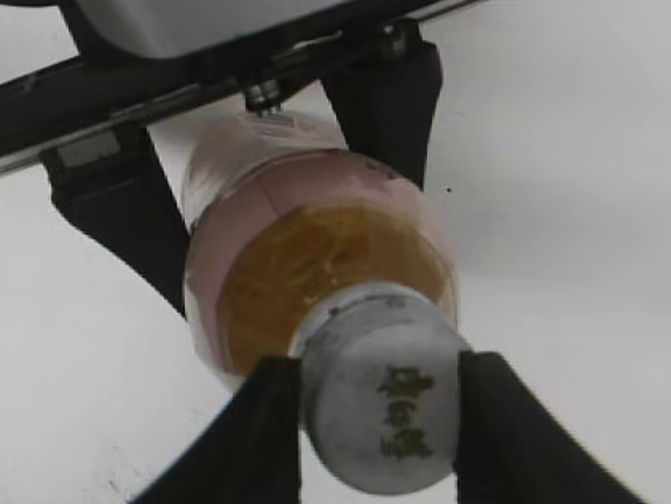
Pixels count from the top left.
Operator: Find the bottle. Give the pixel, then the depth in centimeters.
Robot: (327, 257), 14 centimetres
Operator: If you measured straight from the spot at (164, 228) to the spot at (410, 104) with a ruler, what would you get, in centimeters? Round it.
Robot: 7 centimetres
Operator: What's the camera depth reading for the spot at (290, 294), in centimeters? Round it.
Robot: 14 centimetres
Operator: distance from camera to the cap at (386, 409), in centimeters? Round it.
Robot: 11 centimetres
